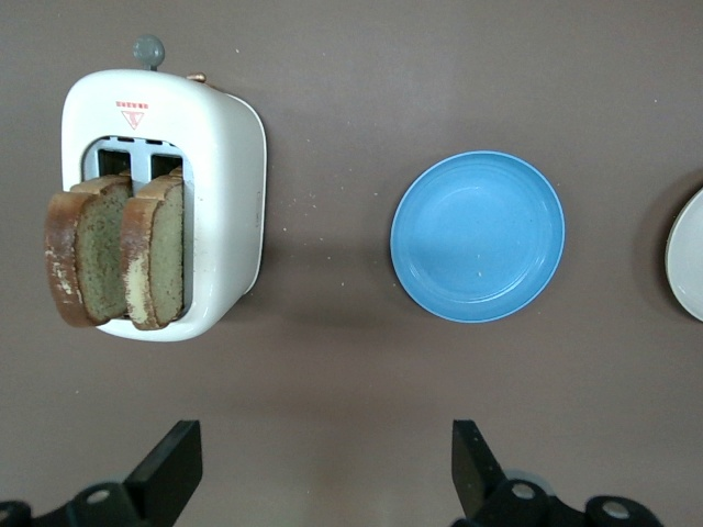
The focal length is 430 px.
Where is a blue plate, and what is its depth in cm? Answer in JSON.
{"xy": [477, 233], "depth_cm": 49.9}
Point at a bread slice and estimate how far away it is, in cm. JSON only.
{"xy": [84, 216], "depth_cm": 27.8}
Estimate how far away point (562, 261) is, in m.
0.513
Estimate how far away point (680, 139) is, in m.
0.477
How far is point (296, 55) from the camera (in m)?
0.457
